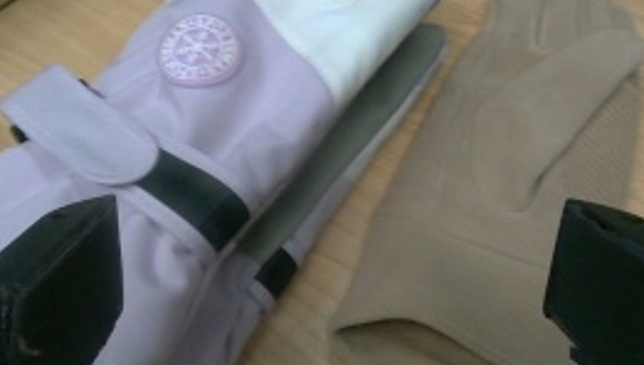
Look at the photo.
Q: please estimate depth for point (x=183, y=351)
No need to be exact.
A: 16 cm, roughly.
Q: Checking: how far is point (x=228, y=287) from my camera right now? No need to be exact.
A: Estimated at 18 cm.
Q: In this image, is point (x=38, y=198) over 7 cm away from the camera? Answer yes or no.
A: Yes
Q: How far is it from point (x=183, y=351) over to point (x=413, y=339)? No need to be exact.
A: Looks like 8 cm.
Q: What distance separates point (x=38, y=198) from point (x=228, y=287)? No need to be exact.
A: Estimated: 7 cm.
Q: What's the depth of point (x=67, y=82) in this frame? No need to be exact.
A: 18 cm.
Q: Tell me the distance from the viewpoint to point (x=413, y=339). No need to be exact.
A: Looks like 19 cm.
